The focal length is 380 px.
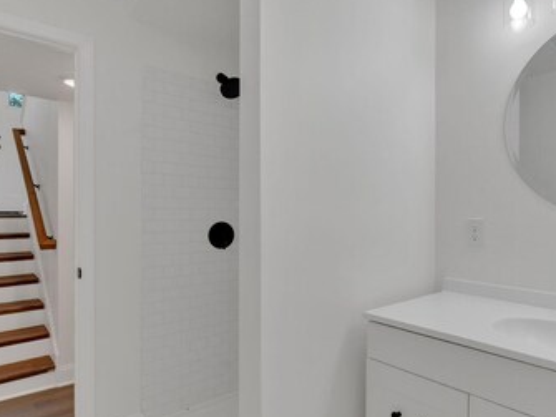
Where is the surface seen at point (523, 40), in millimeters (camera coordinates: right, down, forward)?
(1010, -684, 1411)

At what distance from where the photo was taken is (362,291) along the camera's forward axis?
1441 mm

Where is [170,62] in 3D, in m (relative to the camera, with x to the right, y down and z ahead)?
(-0.62, -0.88, 2.44)

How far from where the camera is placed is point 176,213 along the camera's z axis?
8.13 feet

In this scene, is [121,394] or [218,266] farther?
[218,266]

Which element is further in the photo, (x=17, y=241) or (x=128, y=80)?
(x=17, y=241)

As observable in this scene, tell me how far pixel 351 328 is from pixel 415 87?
1.10 meters

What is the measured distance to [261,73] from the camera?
1.16m

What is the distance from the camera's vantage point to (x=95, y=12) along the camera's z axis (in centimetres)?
218

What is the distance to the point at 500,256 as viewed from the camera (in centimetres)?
148

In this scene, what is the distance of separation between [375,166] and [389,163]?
94 millimetres

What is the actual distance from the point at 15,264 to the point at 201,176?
2.39 meters

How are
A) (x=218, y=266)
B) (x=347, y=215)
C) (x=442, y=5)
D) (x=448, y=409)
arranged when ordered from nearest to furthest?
(x=448, y=409) → (x=347, y=215) → (x=442, y=5) → (x=218, y=266)

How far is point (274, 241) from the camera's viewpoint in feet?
3.93

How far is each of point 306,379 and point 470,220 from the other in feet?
3.24

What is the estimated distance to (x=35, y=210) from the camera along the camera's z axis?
148 inches

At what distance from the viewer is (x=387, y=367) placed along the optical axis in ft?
4.15

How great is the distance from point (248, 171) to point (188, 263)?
1452 millimetres

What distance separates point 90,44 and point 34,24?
231 mm

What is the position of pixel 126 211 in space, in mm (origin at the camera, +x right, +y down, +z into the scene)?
(-811, 21, 2287)

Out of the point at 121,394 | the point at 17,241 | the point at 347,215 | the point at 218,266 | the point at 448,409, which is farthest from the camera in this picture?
the point at 17,241

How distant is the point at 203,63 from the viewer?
8.51 ft

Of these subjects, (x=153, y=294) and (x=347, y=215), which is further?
(x=153, y=294)
